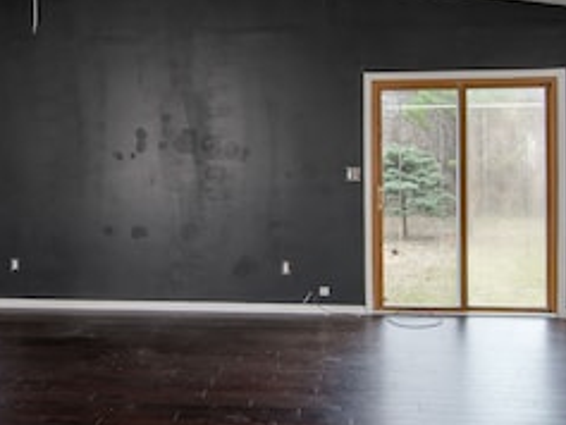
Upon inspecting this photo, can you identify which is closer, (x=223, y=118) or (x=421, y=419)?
(x=421, y=419)

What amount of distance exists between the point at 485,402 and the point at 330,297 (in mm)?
2357

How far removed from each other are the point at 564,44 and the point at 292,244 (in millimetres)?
2704

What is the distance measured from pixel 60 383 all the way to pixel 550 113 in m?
4.32

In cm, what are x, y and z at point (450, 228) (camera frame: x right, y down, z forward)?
(134, 11, 650)

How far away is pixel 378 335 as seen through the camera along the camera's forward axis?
228 inches

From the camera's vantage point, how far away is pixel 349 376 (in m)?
4.75

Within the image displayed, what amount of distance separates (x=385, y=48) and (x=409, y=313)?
7.12ft

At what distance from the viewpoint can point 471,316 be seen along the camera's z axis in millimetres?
6409

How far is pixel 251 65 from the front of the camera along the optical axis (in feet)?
21.3

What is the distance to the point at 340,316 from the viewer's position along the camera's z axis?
6.41 m

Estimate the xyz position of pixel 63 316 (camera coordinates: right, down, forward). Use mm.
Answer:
(-1817, 849, 6310)

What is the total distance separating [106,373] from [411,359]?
1.94 m

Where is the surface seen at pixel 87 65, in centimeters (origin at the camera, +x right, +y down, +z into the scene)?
(-171, -128, 654)

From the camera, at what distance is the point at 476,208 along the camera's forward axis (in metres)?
6.47

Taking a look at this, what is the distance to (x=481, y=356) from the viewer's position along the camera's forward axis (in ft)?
17.1

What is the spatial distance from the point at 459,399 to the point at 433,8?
3.38 m

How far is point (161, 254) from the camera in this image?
6.61 meters

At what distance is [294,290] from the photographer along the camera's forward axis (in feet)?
21.6

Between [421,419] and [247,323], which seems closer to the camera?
[421,419]
